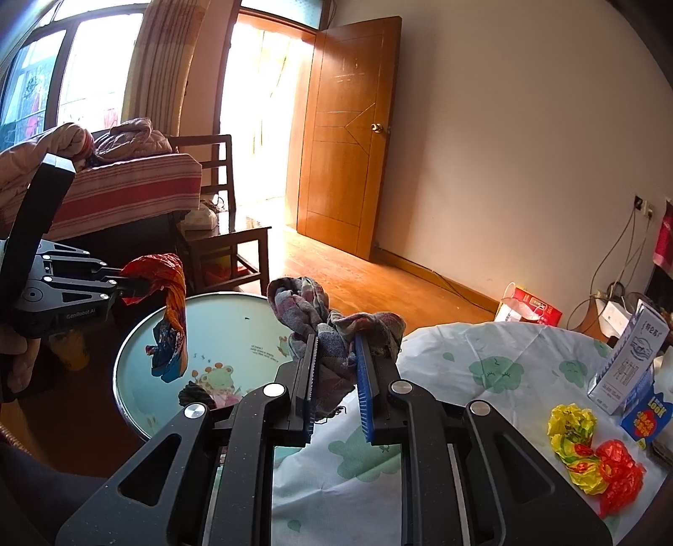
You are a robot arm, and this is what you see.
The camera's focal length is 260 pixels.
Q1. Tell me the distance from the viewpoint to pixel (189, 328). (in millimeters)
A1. Approx. 301 millimeters.

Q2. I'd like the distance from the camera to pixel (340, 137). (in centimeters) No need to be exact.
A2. Approx. 174 centimeters.

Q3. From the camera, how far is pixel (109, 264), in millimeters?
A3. Approx. 679 millimeters.

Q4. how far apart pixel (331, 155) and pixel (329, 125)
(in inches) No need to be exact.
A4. Approx. 10 inches.

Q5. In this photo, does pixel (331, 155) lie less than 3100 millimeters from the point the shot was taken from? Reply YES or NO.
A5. YES.

